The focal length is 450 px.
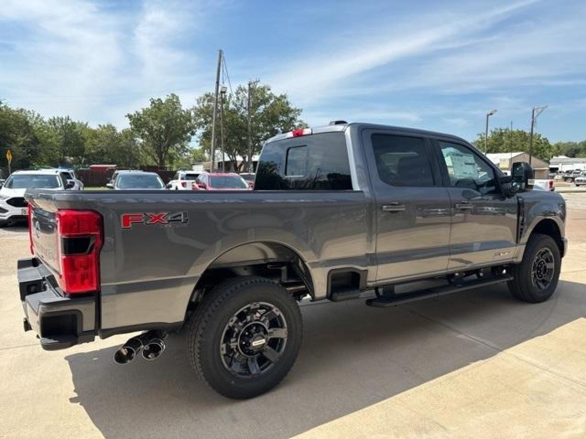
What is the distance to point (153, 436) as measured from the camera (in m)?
2.82

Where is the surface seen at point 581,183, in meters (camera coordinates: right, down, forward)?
(35.76, -4.52, 56.31)

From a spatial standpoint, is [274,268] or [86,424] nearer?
[86,424]

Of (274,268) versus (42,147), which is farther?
(42,147)

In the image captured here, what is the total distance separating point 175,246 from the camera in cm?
283

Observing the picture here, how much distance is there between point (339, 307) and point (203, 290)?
2549 millimetres

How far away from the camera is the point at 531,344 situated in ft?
14.2

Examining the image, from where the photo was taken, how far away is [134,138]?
63.8m

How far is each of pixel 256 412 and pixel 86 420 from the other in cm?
112

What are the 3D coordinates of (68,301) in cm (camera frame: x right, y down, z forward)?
(-128, 47, 260)

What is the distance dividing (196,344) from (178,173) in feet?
80.5

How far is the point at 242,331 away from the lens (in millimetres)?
3199

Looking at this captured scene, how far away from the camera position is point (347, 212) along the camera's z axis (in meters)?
3.60

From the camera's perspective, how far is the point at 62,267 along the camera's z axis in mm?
2580

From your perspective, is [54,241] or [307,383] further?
[307,383]

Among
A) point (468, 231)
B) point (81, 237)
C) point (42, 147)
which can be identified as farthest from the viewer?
point (42, 147)

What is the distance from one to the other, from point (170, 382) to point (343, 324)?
6.67ft

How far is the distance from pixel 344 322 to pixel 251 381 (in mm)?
1941

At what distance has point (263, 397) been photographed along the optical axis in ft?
10.8

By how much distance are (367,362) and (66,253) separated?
2589mm

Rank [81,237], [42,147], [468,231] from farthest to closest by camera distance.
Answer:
1. [42,147]
2. [468,231]
3. [81,237]

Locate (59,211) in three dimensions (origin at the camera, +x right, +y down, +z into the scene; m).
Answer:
(-1.33, -0.05, 2.59)

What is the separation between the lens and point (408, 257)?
4.08 m
